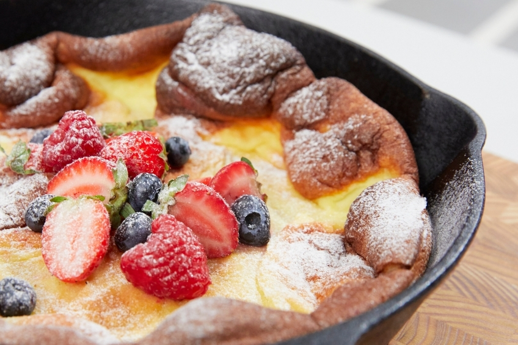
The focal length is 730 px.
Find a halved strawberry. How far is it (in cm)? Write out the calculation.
Pixel: (75, 238)
Opposite edges: (62, 279), (88, 198)
Apparent size = sqrt((88 - 62)^2 + (279 - 198)^2) = 85 px
Real size ≈ 2.7 cm
Distance from the camera = focal length * real size / apparent size = 730 * 2.7 / 85 = 23.2 cm
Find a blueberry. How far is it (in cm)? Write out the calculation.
Pixel: (252, 220)
Opposite edges: (245, 195), (259, 246)
Apparent size = sqrt((259 - 245)^2 + (246 - 195)^2) = 53 px
Real size ≈ 1.8 cm
Distance from the camera = focal length * real size / apparent size = 730 * 1.8 / 53 = 24.8 cm
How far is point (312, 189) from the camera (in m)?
0.287
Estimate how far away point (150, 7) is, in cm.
34.8
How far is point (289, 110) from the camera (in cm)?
30.7
